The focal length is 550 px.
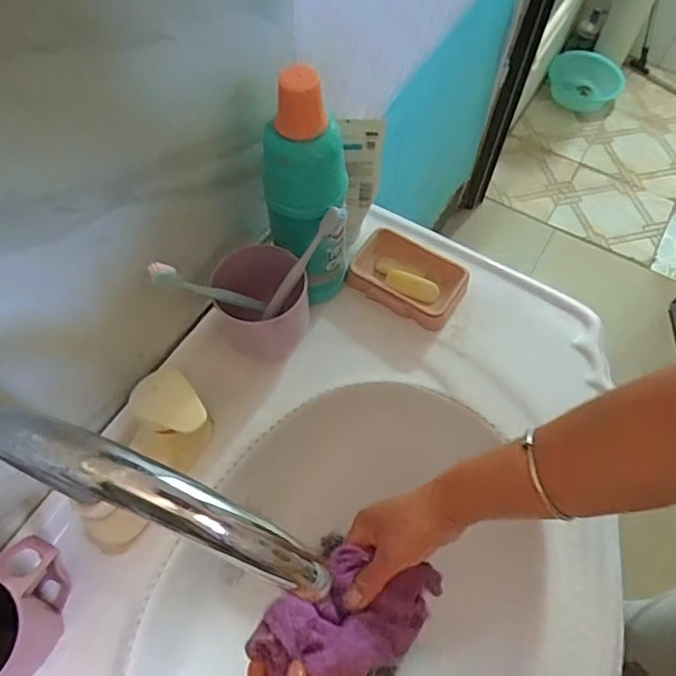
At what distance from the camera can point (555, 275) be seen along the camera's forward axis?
4.807 feet

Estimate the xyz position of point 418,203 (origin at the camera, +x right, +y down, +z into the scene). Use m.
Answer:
(0.207, -0.348, 1.412)

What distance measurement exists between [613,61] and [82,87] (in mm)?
2013

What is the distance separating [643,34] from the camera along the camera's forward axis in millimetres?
1720

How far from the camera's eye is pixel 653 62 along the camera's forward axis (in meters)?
1.738

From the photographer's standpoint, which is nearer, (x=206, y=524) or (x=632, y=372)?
(x=206, y=524)

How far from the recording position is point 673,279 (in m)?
1.425

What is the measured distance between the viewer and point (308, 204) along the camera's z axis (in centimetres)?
45.8

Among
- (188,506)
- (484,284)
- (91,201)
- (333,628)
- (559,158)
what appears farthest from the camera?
(559,158)

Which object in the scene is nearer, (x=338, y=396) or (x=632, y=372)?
(x=338, y=396)

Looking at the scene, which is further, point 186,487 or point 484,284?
point 484,284

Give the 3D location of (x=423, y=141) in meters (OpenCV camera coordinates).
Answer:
(0.200, -0.459, 1.277)

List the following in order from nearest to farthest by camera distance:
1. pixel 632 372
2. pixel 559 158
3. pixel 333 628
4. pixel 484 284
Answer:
1. pixel 333 628
2. pixel 484 284
3. pixel 632 372
4. pixel 559 158

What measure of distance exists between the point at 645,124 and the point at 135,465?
1.929 metres

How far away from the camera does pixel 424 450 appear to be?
57.9 cm

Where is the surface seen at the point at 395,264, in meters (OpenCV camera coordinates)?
(0.063, -0.081, 0.601)

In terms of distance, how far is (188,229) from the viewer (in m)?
0.476

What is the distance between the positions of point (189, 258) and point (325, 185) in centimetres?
14.9

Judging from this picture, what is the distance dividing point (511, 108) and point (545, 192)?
12.79 inches

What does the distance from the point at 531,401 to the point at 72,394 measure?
1.376ft

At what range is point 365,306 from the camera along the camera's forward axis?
59.4 cm

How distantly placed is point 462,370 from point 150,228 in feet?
1.074

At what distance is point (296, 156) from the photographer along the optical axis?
0.421 m
